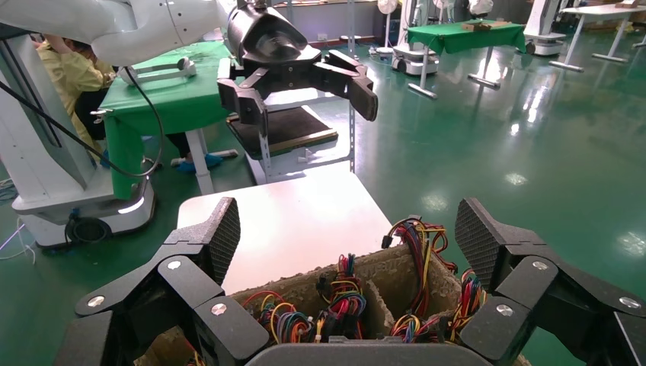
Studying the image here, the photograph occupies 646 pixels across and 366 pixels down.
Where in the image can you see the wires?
[292,325]

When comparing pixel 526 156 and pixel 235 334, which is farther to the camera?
pixel 526 156

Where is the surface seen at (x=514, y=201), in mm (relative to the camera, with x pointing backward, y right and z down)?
(-2056, 1178, 93)

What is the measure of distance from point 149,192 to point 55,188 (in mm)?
487

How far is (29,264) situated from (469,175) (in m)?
2.763

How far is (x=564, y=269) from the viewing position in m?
0.096

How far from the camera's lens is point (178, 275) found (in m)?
0.093

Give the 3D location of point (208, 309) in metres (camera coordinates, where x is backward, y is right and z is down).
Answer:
(-0.081, -0.028, 0.030)

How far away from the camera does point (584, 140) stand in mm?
2687

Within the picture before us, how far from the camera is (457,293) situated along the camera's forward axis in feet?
1.288

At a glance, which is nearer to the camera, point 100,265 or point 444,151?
point 100,265

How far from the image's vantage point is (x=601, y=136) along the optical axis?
108.15 inches

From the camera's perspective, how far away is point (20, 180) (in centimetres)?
173.1

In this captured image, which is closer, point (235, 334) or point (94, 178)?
point (235, 334)

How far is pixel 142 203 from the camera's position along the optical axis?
6.548 ft

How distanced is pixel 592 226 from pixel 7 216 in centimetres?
365.2

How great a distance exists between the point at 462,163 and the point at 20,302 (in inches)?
108.31

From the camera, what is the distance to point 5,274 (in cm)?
179.6
